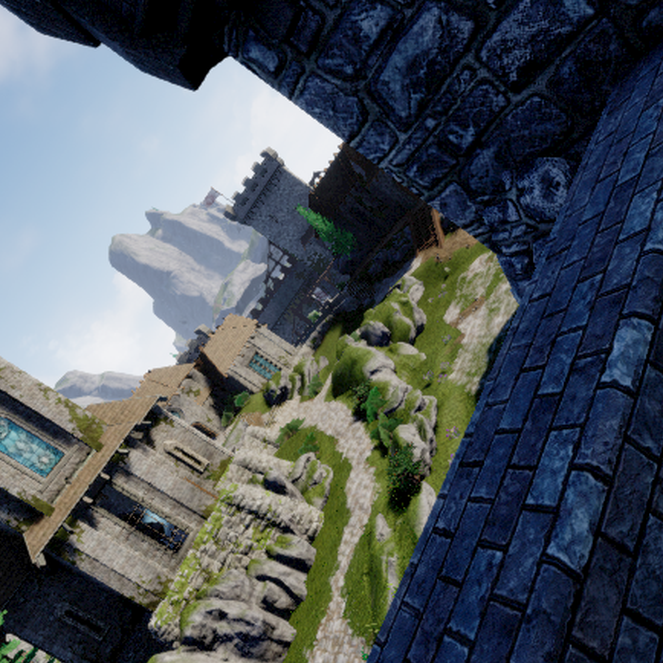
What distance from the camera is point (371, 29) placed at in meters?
4.50

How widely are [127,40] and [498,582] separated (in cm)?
557

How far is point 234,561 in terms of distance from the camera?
77.7ft

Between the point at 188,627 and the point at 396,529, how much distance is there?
9760 mm

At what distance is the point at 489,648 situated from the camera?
185 centimetres

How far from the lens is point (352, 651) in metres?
17.3

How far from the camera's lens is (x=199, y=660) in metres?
20.2

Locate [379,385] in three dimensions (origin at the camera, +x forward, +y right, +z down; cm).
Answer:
(3019, 288, 328)

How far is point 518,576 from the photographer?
1928 millimetres

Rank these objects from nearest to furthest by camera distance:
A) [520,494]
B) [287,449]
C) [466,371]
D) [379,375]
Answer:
[520,494]
[466,371]
[379,375]
[287,449]

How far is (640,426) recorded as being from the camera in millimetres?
2052

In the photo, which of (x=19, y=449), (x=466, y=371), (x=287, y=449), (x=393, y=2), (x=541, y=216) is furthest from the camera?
(x=287, y=449)

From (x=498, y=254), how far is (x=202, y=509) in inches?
891

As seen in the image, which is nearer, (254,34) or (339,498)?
(254,34)

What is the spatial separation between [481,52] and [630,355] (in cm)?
336

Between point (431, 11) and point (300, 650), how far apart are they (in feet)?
71.9

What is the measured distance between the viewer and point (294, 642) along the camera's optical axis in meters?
20.8

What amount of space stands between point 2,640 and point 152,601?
26018 mm

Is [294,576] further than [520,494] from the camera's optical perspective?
Yes

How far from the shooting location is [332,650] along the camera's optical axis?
18397 millimetres

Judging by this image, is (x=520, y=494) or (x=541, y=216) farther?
(x=541, y=216)

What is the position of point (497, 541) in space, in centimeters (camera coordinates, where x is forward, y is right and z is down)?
(213, 70, 89)

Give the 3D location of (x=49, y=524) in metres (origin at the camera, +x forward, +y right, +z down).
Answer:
(21.18, -12.45, 8.49)
